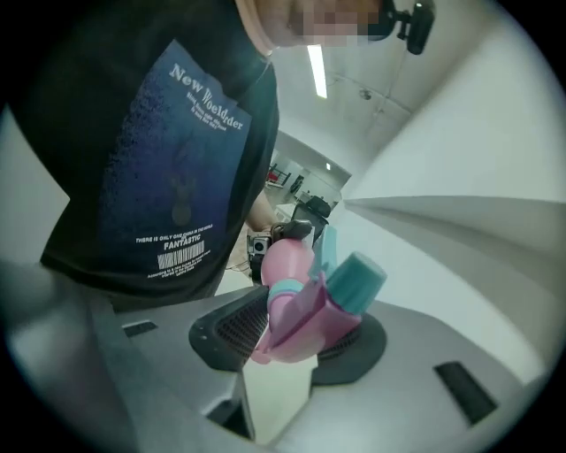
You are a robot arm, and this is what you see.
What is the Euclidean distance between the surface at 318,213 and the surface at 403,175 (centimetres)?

111.9 cm

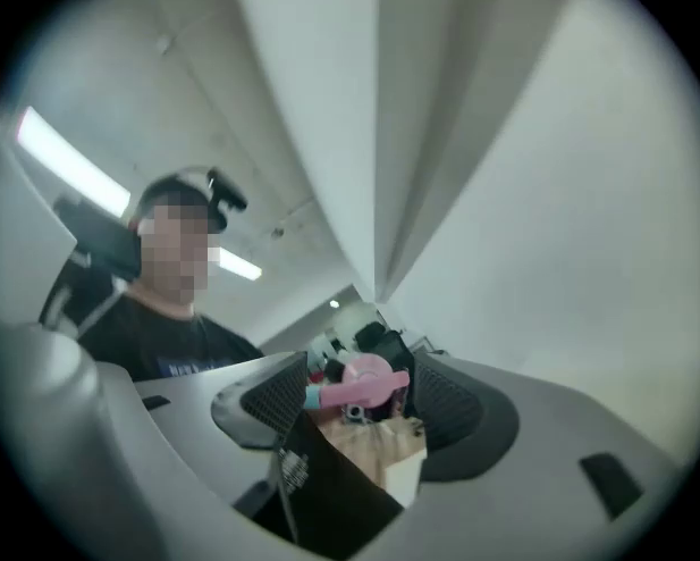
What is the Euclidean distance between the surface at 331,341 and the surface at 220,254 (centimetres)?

577.5 cm

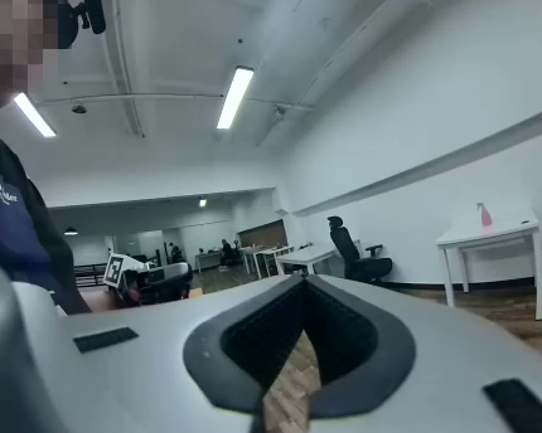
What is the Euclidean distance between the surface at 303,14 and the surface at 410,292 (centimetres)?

359.6 cm

